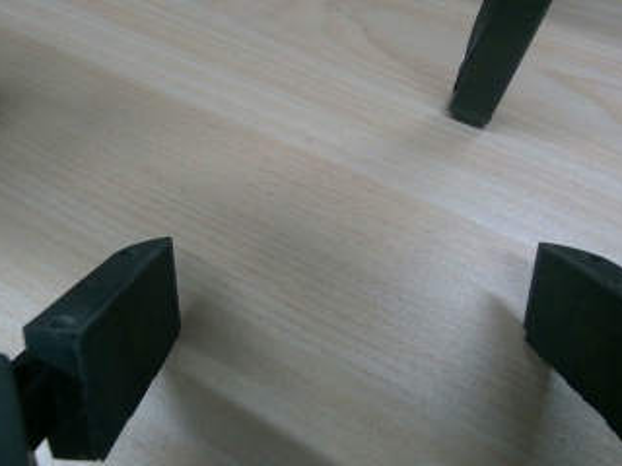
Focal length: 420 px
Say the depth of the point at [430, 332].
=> 131 mm.
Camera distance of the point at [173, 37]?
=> 204 mm.
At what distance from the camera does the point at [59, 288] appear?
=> 141 mm.
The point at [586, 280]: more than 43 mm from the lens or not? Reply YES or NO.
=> YES.
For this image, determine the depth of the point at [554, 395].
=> 123 mm.
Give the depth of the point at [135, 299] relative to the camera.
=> 80 mm.
